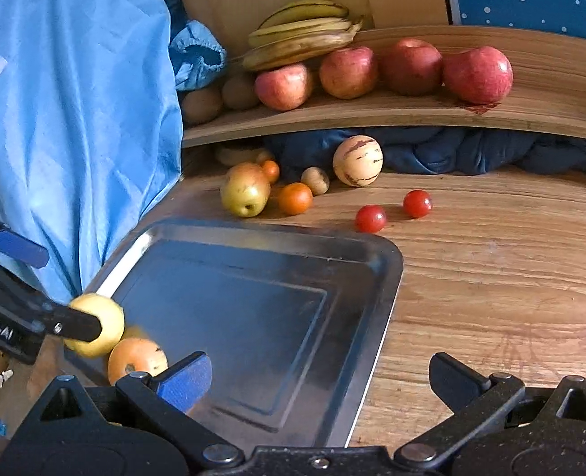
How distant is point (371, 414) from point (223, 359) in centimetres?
11.0

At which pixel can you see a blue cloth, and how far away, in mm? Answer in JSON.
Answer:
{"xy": [68, 122], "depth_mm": 322}

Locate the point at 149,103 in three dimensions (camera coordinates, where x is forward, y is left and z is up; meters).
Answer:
(0.383, 0.182, 0.173)

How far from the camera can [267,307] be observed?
0.249 metres

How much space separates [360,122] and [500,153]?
13.8cm

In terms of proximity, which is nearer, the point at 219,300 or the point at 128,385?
the point at 128,385

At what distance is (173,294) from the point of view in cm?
29.4

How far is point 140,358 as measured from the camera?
0.201 m

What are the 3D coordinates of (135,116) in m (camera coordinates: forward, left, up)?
(0.387, 0.203, 0.160)

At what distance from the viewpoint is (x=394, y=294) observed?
8.25 inches

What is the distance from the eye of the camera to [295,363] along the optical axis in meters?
0.208

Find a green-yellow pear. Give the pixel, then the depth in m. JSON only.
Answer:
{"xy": [246, 191], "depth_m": 0.317}

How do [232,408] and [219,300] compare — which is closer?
[232,408]

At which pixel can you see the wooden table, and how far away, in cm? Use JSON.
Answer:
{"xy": [519, 279], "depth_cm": 19.7}

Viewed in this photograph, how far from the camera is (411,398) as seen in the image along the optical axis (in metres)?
0.167

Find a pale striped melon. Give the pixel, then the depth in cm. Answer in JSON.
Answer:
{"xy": [358, 161], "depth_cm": 30.2}

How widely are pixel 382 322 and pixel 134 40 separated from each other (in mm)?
447

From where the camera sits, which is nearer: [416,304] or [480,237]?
[416,304]

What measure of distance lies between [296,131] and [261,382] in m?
0.253

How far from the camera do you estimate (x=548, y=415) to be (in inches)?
2.13

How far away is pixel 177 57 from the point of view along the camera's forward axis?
394 mm

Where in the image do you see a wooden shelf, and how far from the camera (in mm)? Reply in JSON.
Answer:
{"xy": [407, 115], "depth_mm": 287}
